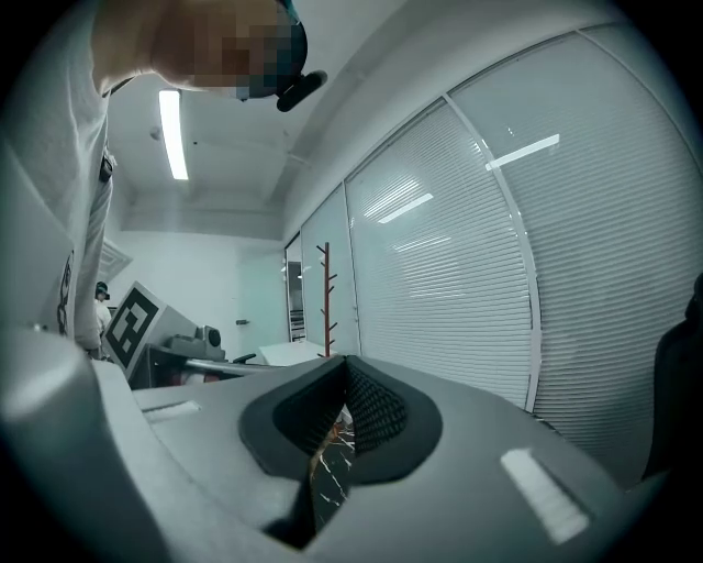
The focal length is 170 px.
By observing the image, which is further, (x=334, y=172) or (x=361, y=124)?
(x=334, y=172)

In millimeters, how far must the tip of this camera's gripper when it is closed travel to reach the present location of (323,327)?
1847

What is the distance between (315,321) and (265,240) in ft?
7.441

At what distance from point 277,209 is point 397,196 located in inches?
130.06

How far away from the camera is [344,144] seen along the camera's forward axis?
156.4 centimetres

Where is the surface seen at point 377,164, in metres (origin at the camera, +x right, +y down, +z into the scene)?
(0.215, -0.940, 1.194)

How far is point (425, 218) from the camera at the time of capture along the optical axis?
2.928 ft

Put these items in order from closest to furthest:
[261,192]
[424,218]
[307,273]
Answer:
[424,218] → [307,273] → [261,192]

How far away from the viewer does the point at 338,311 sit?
5.232 feet

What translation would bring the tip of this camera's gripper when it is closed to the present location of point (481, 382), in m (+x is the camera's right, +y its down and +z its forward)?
(0.640, 0.446, 0.497)

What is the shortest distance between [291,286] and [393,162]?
2961 millimetres

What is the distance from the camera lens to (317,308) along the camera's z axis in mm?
1970

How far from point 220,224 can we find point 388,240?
11.109ft

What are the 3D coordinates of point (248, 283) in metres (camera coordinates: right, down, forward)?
(-1.978, 0.078, 2.916)

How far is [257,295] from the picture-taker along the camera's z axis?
298.0 centimetres

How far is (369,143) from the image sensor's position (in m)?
1.251

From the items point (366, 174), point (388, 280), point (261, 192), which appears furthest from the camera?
point (261, 192)

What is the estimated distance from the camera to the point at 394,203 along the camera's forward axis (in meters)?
1.070

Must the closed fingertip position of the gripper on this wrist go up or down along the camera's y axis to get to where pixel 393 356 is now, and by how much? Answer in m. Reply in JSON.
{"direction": "down", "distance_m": 0.480}

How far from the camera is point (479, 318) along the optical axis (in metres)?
0.656

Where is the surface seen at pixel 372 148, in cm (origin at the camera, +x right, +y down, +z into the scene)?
(18.3, -109.1, 117.7)

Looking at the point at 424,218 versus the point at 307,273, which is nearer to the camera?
the point at 424,218

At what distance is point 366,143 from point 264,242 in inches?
109.79

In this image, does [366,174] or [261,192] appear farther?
[261,192]

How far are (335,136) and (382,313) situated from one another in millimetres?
2158

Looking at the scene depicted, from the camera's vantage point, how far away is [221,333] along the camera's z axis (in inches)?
97.48

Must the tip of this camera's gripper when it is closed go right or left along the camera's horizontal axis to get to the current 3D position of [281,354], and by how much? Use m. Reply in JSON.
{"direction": "left", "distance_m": 0.742}
